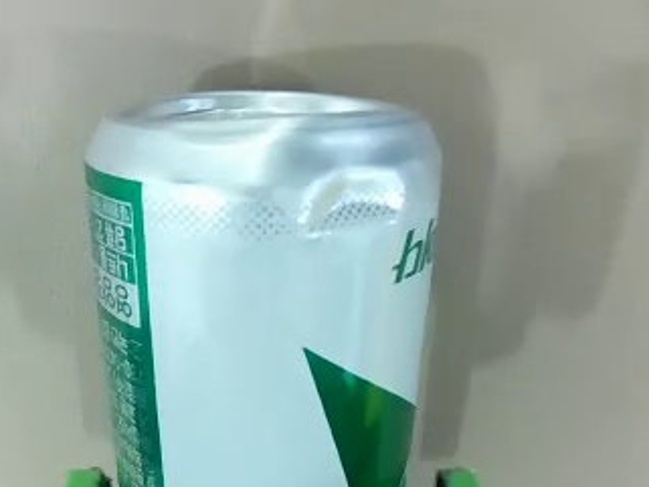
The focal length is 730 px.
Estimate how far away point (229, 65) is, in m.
0.127
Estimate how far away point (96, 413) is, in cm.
16.0
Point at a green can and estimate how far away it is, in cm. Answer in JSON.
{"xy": [257, 374], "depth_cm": 9.7}
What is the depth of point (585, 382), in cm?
15.3
